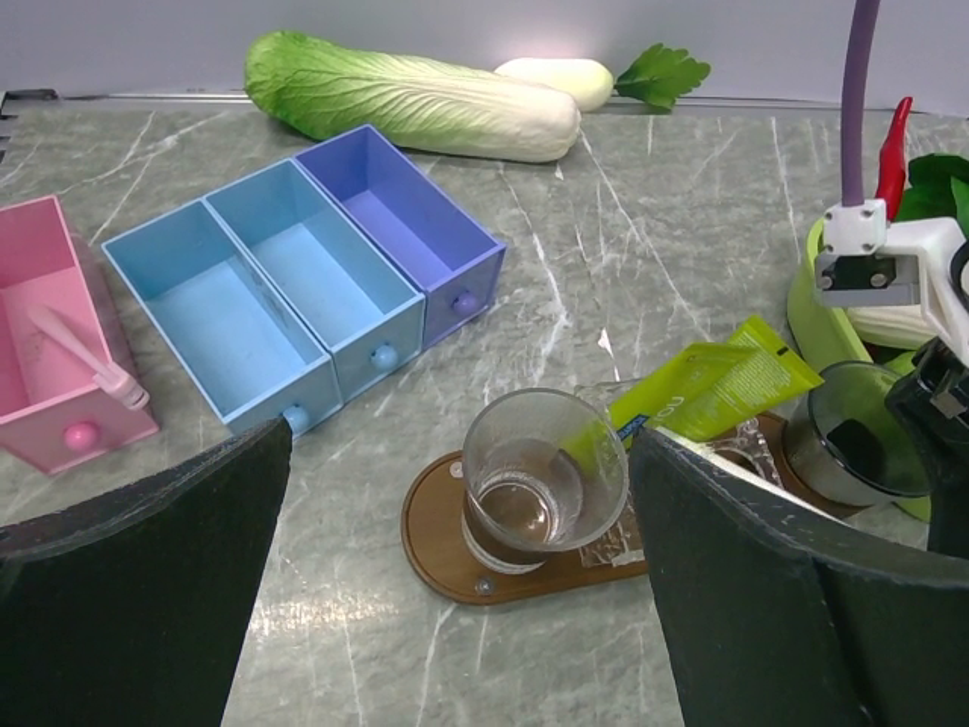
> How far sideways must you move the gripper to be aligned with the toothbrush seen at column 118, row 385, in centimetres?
19.9 centimetres left.
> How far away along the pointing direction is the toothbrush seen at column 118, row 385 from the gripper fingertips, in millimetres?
Looks like 117 millimetres.
